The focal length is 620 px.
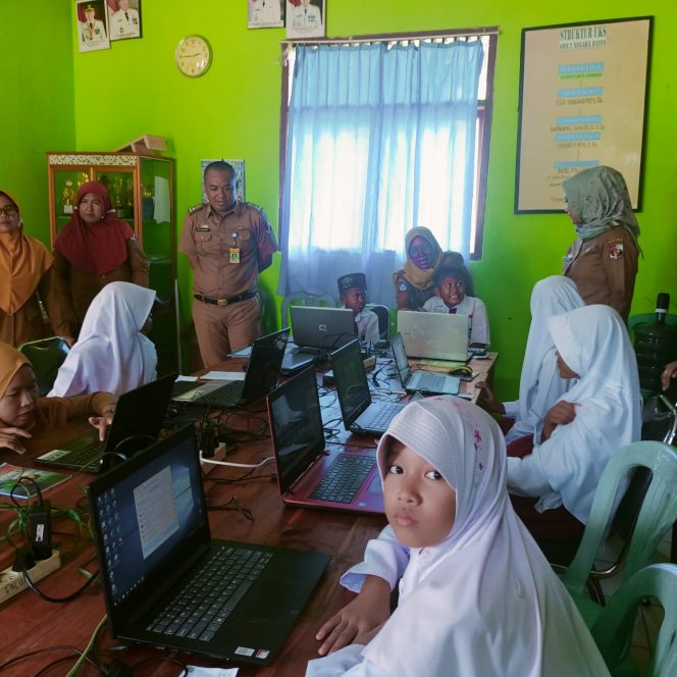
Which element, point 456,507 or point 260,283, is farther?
point 260,283

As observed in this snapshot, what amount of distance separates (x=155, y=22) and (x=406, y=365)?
3632 millimetres

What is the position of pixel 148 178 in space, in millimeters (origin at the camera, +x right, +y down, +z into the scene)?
(-1417, -1189, 4594)

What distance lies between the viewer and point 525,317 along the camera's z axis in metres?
4.21

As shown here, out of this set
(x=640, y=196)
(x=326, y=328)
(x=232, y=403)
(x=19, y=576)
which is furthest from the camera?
(x=640, y=196)

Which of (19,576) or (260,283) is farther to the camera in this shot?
(260,283)

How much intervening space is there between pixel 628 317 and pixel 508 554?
10.1 ft

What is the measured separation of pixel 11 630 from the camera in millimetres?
1012

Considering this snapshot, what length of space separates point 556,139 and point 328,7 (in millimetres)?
1829

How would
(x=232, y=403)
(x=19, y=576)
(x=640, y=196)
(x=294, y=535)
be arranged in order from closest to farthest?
(x=19, y=576), (x=294, y=535), (x=232, y=403), (x=640, y=196)

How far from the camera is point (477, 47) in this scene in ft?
13.1

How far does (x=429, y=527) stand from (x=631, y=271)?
2.63 metres

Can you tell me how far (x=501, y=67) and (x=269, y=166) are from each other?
5.77ft

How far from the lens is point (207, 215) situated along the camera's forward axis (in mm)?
4230

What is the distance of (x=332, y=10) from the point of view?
4.31m

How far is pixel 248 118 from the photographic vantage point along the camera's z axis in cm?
464

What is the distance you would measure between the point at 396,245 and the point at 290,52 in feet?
5.24

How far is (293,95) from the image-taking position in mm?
4410

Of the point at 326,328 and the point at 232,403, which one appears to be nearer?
the point at 232,403

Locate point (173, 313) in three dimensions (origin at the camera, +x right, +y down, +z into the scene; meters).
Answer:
(-1.31, -0.20, 4.91)

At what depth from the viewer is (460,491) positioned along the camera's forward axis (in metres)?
0.92

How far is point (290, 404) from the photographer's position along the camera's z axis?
160 centimetres

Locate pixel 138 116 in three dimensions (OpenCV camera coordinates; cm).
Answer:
(-159, -176, 491)
